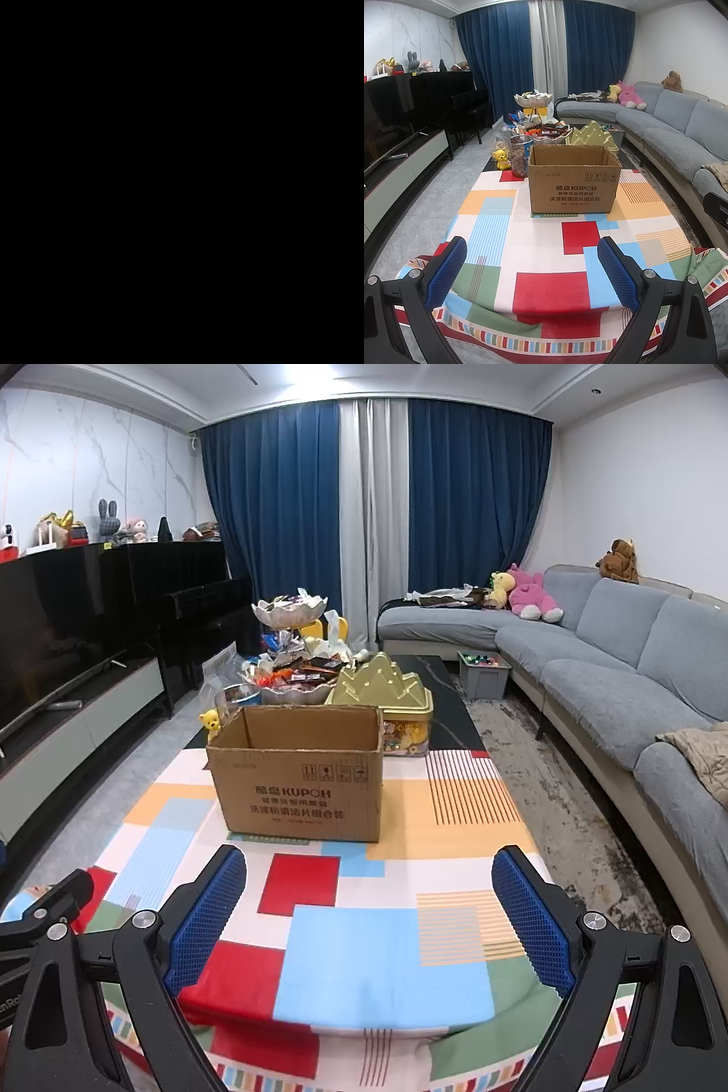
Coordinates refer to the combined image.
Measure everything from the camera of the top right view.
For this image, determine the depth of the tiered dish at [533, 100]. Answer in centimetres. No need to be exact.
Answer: The camera is 74 centimetres from the tiered dish at [533, 100].
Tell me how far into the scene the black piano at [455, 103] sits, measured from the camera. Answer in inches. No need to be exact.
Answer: The camera is 61 inches from the black piano at [455, 103].
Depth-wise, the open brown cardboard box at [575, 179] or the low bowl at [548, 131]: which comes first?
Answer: The open brown cardboard box is the nearer one.
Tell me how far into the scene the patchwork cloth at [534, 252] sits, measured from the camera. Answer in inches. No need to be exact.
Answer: I'd say 15 inches.
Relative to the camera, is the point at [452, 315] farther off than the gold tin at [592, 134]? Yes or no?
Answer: No
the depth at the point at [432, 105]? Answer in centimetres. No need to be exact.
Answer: The point at [432, 105] sits about 146 centimetres away.
